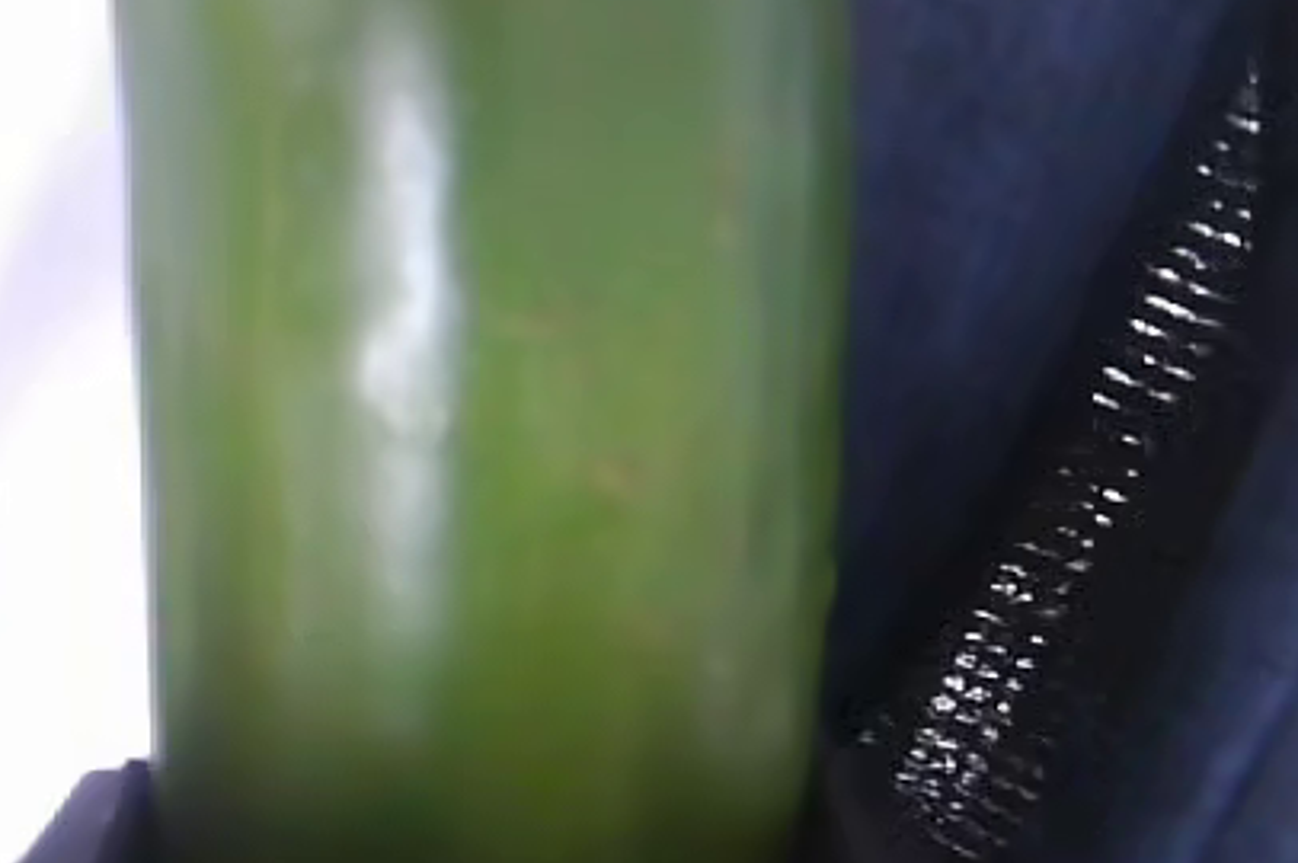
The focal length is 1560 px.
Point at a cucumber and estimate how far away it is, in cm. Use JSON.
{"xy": [490, 97], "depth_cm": 8.1}
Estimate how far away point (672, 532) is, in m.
0.089
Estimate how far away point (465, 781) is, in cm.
9.2
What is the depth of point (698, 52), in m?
0.083
